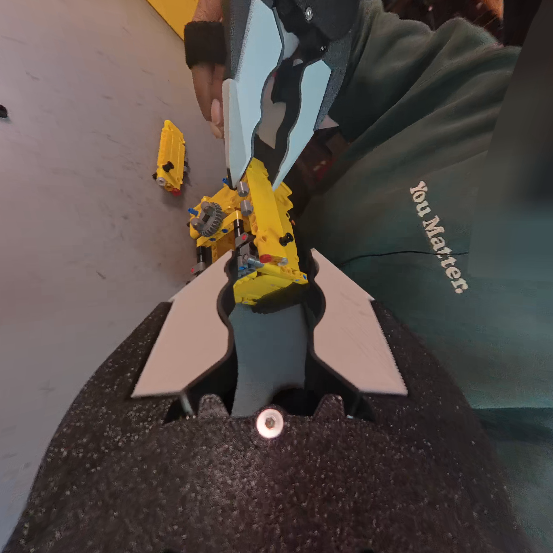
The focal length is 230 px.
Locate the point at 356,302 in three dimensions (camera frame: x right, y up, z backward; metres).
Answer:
(0.032, -0.010, -0.094)

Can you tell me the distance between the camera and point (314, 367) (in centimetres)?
7.4

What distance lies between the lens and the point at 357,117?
0.363 metres

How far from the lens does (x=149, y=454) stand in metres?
0.047

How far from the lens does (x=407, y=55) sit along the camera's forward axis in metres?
0.304

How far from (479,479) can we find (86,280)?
8.16 inches

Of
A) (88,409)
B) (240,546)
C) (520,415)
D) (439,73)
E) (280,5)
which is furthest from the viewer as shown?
(439,73)

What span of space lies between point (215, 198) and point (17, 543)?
19.9cm

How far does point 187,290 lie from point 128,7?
0.411m

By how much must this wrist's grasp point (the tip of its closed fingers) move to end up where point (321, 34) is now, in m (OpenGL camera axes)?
(0.030, 0.146, -0.002)

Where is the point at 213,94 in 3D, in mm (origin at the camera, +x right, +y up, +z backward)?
(-45, 130, -166)

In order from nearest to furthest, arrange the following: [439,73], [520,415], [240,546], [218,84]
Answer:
[240,546], [218,84], [520,415], [439,73]

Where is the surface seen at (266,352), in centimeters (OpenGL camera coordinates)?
(-1.0, -8.3, -25.2)

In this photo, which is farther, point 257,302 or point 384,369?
point 257,302

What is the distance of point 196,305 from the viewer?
0.091m

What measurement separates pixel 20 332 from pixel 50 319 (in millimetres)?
13

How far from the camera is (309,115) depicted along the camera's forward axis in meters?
0.176

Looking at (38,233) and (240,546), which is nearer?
(240,546)

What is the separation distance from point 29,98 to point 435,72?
0.394m

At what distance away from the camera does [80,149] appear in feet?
0.608

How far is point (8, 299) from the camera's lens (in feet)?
0.422

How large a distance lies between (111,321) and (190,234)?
9.4 centimetres

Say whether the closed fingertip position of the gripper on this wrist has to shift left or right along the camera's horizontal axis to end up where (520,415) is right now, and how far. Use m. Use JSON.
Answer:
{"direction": "right", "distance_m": 0.225}

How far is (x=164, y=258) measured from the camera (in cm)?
20.5

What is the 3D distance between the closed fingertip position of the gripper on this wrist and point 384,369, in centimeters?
9.9

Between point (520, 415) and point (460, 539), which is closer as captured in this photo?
point (460, 539)

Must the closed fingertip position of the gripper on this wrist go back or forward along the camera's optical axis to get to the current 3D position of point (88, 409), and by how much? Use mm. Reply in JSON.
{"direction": "back", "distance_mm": 95}
